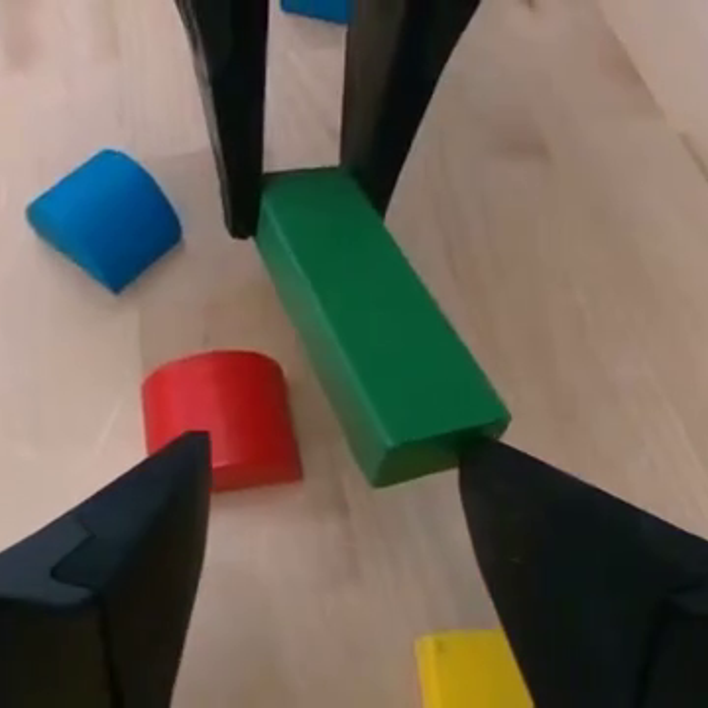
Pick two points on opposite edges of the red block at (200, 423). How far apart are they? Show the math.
Real size: about 3.6 cm
Endpoints: (144, 431), (290, 411)
Size in the image = sqrt((290 - 144)^2 + (431 - 411)^2) = 147 px
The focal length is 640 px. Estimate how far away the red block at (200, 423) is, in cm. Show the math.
Depth = focal length * real size / size in the image = 640 * 3.6 / 147 = 15.7 cm
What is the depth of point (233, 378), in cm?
15.3
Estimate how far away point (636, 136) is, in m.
0.217
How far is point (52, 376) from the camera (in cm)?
17.5
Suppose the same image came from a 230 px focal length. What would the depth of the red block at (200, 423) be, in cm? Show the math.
Depth = focal length * real size / size in the image = 230 * 3.6 / 147 = 5.6 cm
